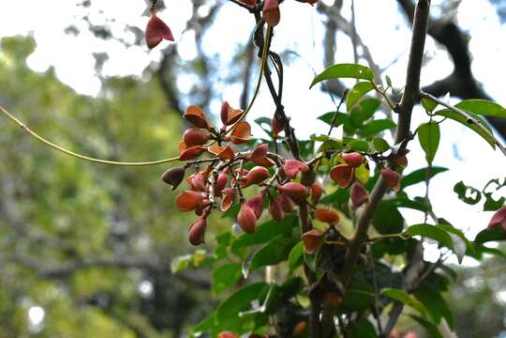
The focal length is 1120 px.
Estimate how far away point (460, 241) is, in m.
0.614
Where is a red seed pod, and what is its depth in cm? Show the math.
Pixel: (156, 31)
Endpoints: (154, 11), (158, 43)
Apparent span = √((158 − 154)² + (43 − 11)²) = 32 px
Actual span ≈ 1.6 cm
Depth = focal length × actual span / apparent span = 1120 × 1.6 / 32 = 56.0 cm
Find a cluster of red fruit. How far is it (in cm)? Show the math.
Pixel: (260, 175)
Endpoints: (166, 171), (396, 188)
Apparent span = √((396 − 166)² + (188 − 171)²) = 231 px
Actual span ≈ 11.5 cm
Depth = focal length × actual span / apparent span = 1120 × 11.5 / 231 = 55.8 cm
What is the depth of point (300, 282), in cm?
69.9
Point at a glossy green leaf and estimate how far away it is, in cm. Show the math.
Pixel: (344, 73)
Endpoints: (315, 77), (371, 70)
Apparent span = √((371 − 315)² + (77 − 70)²) = 56 px
Actual span ≈ 2.9 cm
Depth = focal length × actual span / apparent span = 1120 × 2.9 / 56 = 58.0 cm
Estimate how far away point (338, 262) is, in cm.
64.4
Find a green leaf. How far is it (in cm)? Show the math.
Pixel: (266, 232)
Endpoints: (231, 246), (297, 221)
Apparent span = √((297 − 231)² + (246 − 221)²) = 71 px
Actual span ≈ 4.3 cm
Depth = focal length × actual span / apparent span = 1120 × 4.3 / 71 = 67.8 cm
